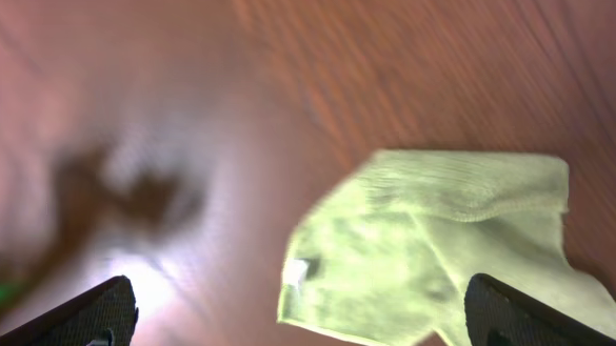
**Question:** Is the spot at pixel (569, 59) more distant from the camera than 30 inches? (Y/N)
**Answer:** N

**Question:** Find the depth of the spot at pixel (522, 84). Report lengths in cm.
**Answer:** Approx. 28 centimetres

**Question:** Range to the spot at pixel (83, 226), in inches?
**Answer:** Approx. 12 inches

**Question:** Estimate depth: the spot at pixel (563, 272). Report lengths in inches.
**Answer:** Approx. 11 inches

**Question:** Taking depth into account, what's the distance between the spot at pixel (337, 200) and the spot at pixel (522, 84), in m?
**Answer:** Approx. 0.18 metres

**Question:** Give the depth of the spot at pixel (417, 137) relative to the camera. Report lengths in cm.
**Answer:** Approx. 29 centimetres

